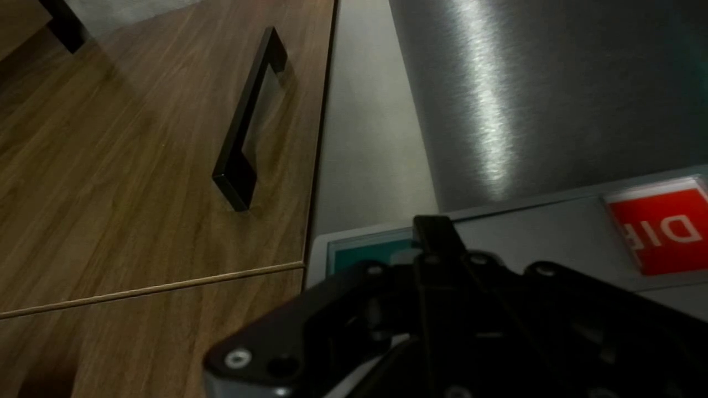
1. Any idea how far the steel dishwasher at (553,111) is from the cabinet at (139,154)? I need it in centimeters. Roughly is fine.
35 centimetres
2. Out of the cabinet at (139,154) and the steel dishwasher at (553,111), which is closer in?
the steel dishwasher
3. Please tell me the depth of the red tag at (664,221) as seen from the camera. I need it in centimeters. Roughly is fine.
16 centimetres
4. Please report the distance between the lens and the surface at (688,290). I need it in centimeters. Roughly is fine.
14 centimetres
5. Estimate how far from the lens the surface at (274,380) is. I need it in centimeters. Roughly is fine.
9 centimetres
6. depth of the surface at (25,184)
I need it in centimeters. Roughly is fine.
40 centimetres
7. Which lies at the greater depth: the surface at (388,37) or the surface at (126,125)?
the surface at (126,125)
